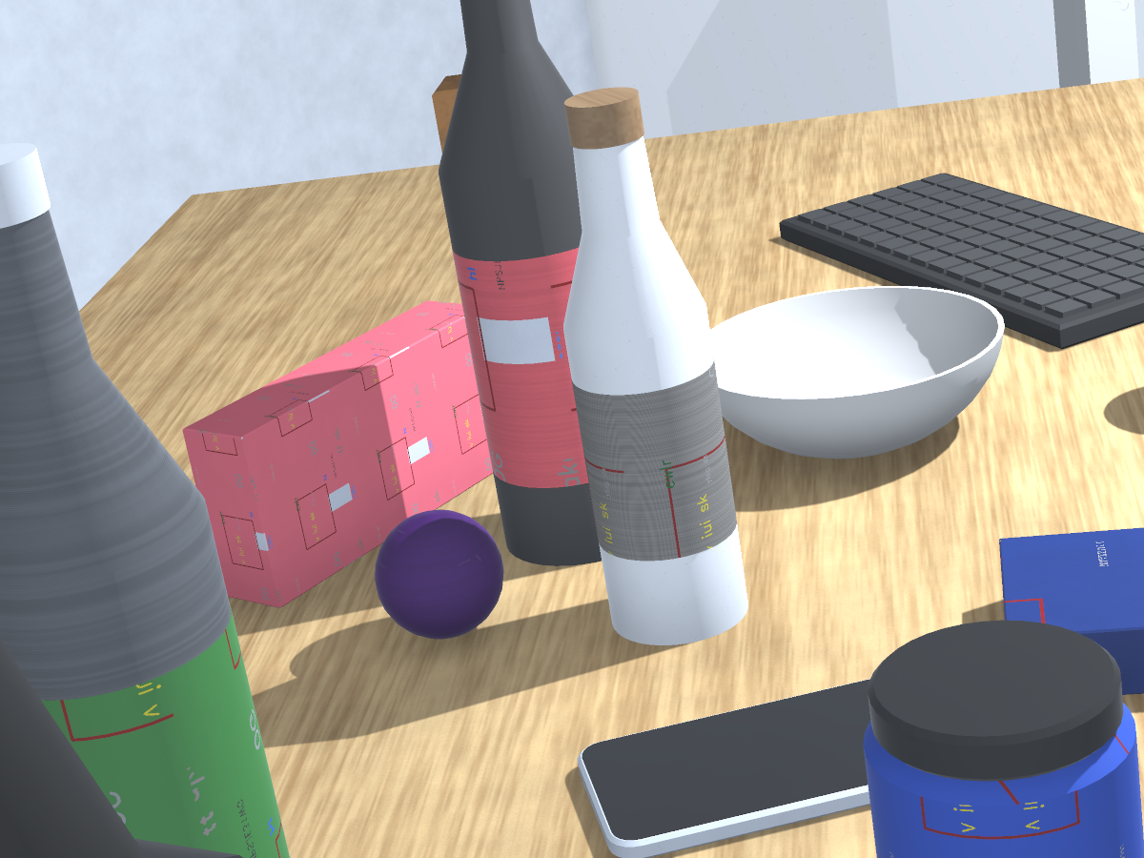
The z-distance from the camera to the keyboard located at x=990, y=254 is 1.29 m.
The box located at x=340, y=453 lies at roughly 1.05 m from the camera.
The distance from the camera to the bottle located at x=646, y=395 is 0.89 m.
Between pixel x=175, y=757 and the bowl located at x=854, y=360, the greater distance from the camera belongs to the bowl located at x=854, y=360.
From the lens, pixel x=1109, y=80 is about 2.14 m away.
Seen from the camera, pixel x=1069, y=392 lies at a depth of 1.12 m.
